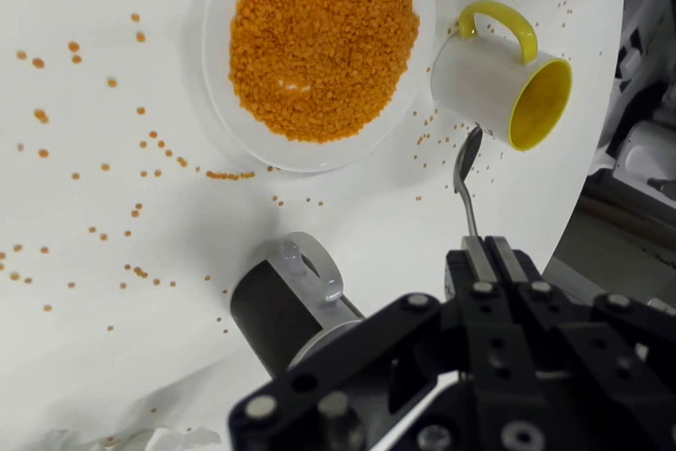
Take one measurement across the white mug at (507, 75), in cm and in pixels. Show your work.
Physical size: about 12.0 cm
Endpoints: (448, 41), (564, 108)
Size in pixels = sqrt((564 - 448)^2 + (108 - 41)^2) = 134 px
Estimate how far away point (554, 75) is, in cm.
39.6
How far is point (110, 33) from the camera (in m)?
0.241
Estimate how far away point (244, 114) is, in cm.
30.4
